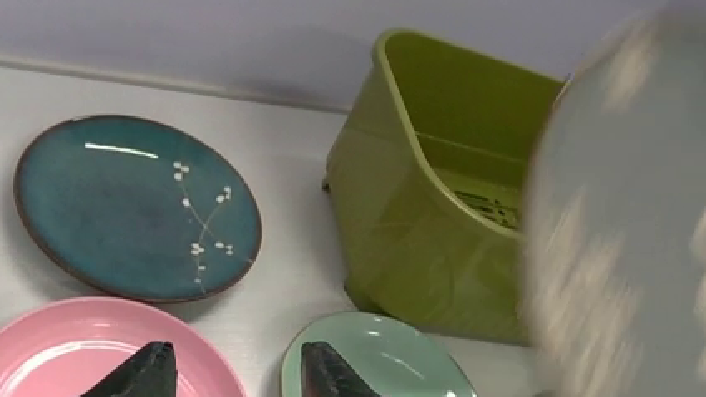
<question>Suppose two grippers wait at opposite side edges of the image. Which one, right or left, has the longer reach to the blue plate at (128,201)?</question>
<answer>right</answer>
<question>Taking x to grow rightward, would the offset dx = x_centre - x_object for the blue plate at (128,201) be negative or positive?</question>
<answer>positive</answer>
